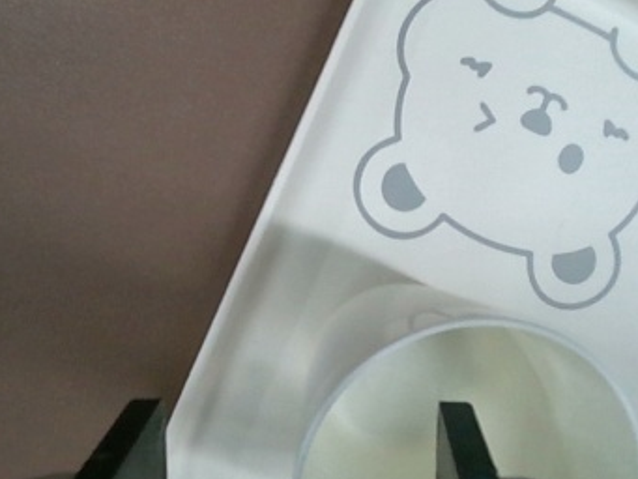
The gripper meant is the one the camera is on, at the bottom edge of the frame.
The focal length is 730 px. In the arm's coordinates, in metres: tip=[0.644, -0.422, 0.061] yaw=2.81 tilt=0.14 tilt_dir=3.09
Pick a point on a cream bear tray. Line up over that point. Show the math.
Cream bear tray: pixel (536, 139)
Spot straight below the gripper: (299, 459)
Error right in the image ≈ 0.081 m
Error up in the image ≈ 0.072 m
Image right, in the arm's axes = (cos(yaw), sin(yaw)) = (cos(2.81), sin(2.81)) = (-0.946, 0.326)
Image up, in the arm's axes = (-sin(yaw), cos(yaw)) = (-0.326, -0.946)
Move = error right × image right + error up × image up = 0.081 × (-0.946, 0.326) + 0.072 × (-0.326, -0.946) = (-0.100, -0.042) m
Target = tip + move = (0.644, -0.422) + (-0.100, -0.042) = (0.544, -0.464) m
Length of the move = √((-0.100)² + (-0.042)²) = 0.108 m
Lined up to begin with (within 0.02 m)? 0.108 ≥ 0.02, so no
